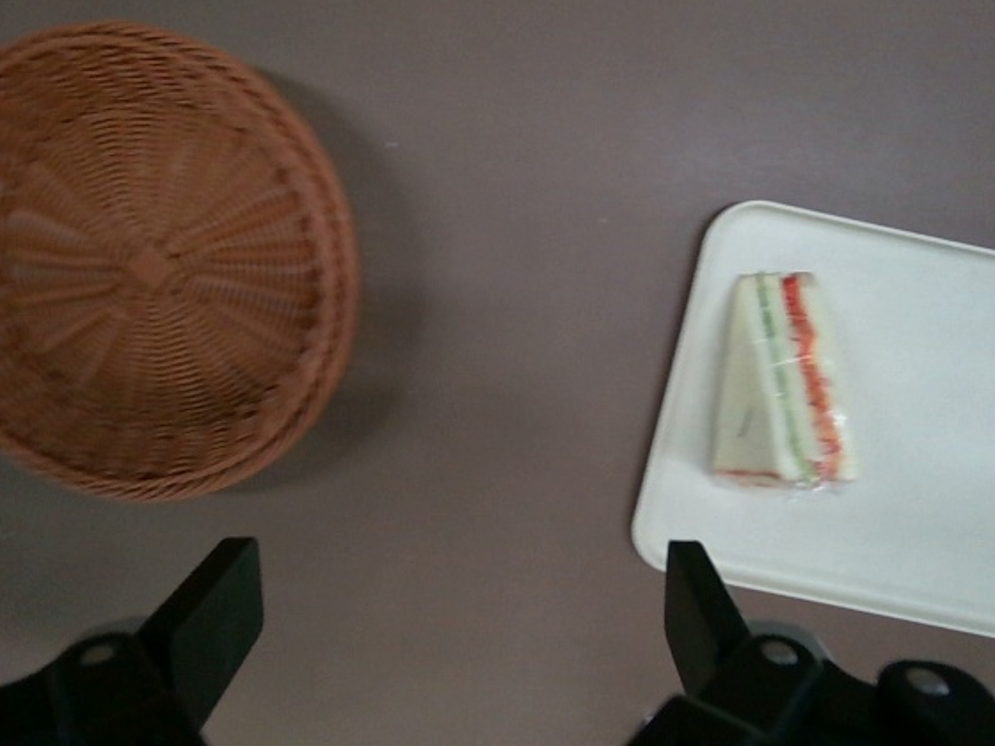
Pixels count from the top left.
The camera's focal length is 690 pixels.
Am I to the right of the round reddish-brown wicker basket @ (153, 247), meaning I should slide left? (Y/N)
Y.

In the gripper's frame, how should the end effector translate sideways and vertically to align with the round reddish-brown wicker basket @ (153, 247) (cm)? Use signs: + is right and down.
(-23.0, -5.7)

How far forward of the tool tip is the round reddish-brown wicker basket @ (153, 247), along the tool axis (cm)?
30.8

